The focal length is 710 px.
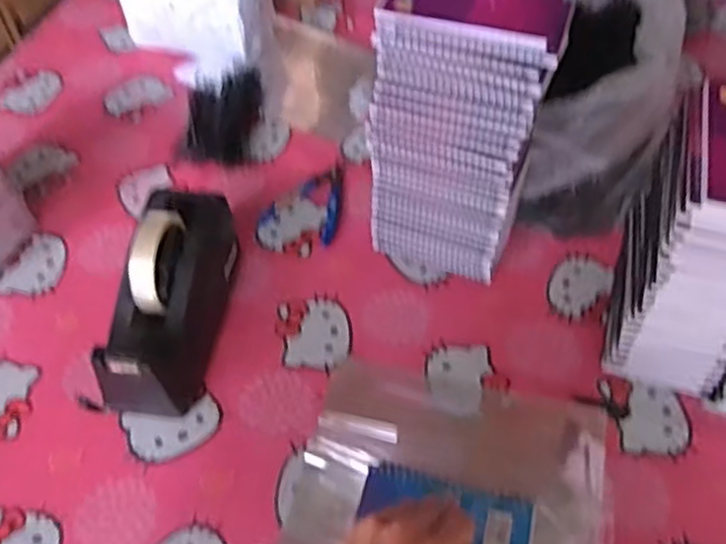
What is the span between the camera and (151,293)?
63.0 centimetres

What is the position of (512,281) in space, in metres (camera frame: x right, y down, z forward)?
(0.156, 0.010, 0.734)

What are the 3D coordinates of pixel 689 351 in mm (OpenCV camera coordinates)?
(293, 71, 626)

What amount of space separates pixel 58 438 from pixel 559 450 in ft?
1.48

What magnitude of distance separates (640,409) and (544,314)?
5.06 inches

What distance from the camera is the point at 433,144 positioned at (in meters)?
0.61

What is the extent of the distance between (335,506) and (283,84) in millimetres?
689

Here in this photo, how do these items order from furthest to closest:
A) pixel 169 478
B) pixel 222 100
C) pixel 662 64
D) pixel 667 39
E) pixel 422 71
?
pixel 222 100 > pixel 667 39 > pixel 662 64 > pixel 169 478 > pixel 422 71

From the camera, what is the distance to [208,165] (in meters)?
0.84

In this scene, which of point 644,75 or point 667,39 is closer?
point 644,75

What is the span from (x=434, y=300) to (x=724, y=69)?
0.55 meters

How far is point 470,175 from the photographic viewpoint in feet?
2.05

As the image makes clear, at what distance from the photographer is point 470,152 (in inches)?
23.75

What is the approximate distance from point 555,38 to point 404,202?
224 millimetres

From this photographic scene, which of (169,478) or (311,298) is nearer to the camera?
(169,478)

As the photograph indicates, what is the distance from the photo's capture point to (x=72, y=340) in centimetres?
70.6

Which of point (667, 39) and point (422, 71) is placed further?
point (667, 39)

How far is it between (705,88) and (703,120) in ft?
0.13

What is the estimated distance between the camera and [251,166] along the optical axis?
33.22 inches

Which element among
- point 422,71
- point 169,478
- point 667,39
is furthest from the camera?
point 667,39

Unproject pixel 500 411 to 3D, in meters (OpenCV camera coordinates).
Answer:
(0.127, 0.129, 0.653)

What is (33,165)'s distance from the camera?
2.853 ft

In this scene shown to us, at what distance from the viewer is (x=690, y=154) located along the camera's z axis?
49.8 centimetres
